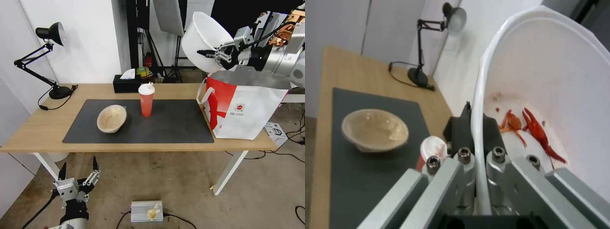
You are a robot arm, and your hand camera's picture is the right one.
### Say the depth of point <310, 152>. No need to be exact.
115 cm, roughly.

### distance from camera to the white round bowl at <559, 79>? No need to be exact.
The camera is 19 cm from the white round bowl at <559, 79>.

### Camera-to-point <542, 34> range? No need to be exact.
Roughly 16 cm from the viewpoint.

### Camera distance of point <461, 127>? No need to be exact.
11 cm, roughly.

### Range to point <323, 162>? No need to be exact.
Maybe 46 cm.

